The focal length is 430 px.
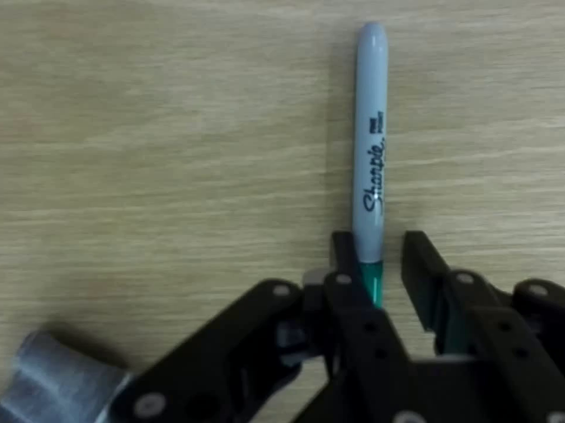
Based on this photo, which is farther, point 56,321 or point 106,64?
point 56,321

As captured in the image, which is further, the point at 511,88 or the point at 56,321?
the point at 56,321

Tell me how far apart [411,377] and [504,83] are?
0.12m

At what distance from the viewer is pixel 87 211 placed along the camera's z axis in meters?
0.18

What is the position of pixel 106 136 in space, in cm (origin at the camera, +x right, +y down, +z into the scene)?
(-6.9, -2.9, 17.2)

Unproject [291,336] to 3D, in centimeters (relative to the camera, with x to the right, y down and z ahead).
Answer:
(0.3, 3.4, 11.8)

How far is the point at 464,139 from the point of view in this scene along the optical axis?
0.16 m

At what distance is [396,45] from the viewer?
15.6 cm

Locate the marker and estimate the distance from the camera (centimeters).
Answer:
[371,147], 15.9 centimeters

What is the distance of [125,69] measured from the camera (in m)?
0.17

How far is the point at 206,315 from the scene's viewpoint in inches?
7.40

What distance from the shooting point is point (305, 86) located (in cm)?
16.2

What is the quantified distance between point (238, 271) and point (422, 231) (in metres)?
0.08

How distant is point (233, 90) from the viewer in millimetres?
164

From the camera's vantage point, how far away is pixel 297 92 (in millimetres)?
163

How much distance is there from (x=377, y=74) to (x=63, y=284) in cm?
15.5

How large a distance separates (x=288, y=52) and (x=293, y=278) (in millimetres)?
89

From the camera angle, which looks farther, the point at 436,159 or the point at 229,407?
the point at 436,159
